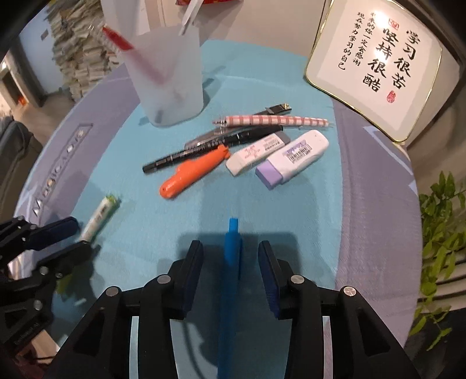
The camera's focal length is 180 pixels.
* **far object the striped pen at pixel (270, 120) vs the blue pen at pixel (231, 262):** the striped pen
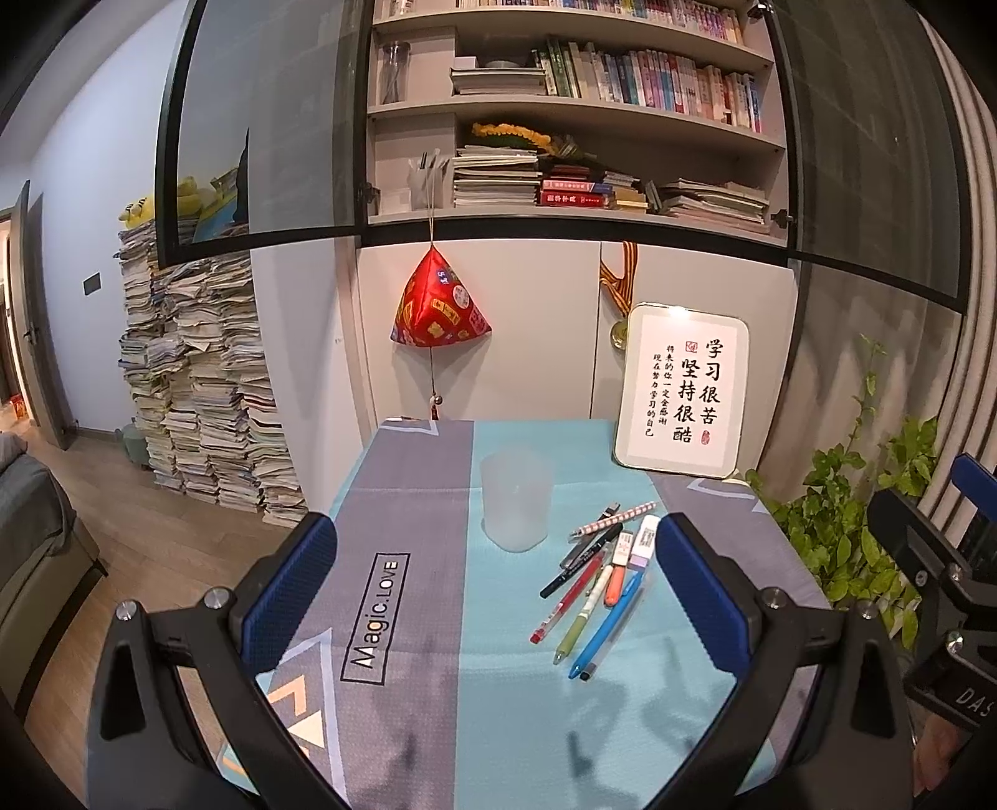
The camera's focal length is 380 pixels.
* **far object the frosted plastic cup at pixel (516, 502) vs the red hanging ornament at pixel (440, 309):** the red hanging ornament
